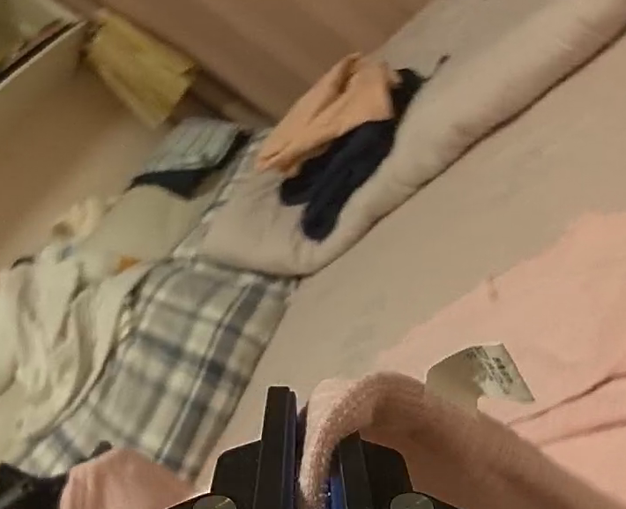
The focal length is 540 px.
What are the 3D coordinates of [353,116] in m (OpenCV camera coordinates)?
(0.053, -0.182, 0.703)

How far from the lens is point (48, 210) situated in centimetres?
122.8

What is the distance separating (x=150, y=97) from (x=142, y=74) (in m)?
0.072

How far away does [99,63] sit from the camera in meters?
1.382

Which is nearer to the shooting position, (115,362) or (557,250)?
(557,250)

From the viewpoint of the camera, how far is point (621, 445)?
20.9cm

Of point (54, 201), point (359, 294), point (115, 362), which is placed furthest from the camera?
point (54, 201)

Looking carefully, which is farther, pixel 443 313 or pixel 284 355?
pixel 284 355

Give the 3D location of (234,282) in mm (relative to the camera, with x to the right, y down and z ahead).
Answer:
(-129, 46, 884)

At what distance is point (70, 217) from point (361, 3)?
2.752 ft

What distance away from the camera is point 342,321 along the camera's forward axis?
0.636m

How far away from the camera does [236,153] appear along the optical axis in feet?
4.140

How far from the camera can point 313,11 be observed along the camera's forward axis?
118.7cm

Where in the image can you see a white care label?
[483,374]

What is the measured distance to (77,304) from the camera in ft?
2.862

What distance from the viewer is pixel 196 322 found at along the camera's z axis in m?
0.803

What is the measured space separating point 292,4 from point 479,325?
1.057m

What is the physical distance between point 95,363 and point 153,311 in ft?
0.410
